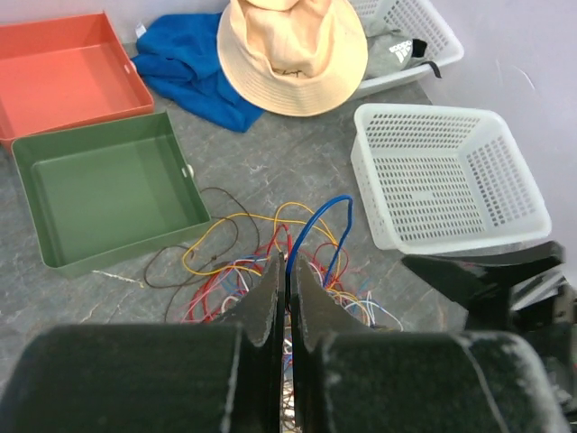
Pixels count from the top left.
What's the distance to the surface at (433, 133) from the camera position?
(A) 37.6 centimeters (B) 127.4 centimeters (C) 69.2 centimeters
(C) 69.2 centimeters
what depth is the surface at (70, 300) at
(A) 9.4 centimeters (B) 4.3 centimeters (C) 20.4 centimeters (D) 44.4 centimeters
(D) 44.4 centimeters
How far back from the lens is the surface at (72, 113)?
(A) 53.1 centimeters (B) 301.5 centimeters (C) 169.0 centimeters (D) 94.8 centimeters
(A) 53.1 centimeters
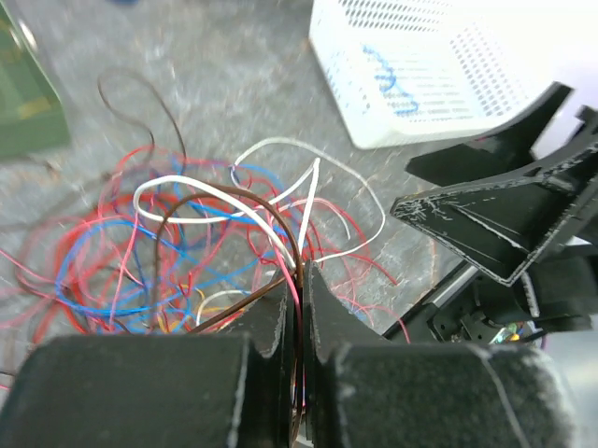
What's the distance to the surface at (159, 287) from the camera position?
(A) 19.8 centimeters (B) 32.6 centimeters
(B) 32.6 centimeters
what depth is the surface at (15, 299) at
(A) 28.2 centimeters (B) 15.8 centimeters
(A) 28.2 centimeters
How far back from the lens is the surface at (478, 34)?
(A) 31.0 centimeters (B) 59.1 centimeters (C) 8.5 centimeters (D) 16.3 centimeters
(B) 59.1 centimeters
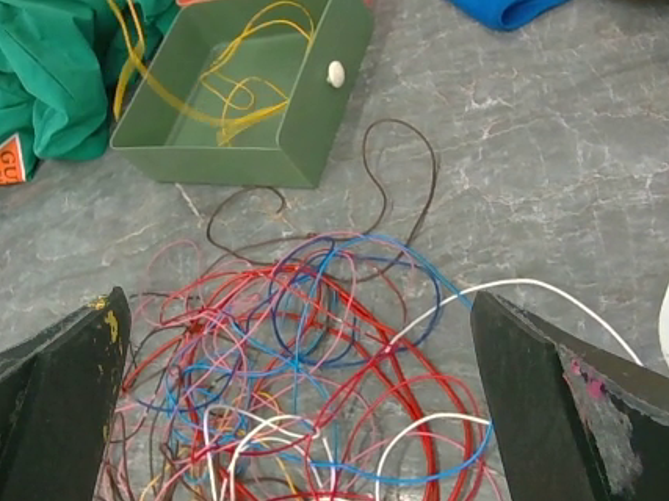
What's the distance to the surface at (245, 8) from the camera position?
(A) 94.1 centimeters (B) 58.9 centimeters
(B) 58.9 centimeters
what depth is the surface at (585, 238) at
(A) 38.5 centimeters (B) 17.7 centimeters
(A) 38.5 centimeters
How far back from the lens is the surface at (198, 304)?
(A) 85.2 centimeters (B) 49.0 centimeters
(B) 49.0 centimeters
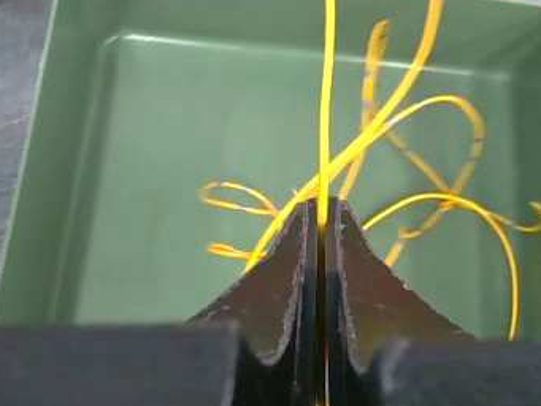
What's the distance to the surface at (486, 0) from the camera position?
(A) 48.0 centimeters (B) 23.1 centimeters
(B) 23.1 centimeters
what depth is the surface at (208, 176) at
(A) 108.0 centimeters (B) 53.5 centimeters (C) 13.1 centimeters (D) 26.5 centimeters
(D) 26.5 centimeters
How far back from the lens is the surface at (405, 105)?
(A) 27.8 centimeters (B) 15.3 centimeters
(A) 27.8 centimeters
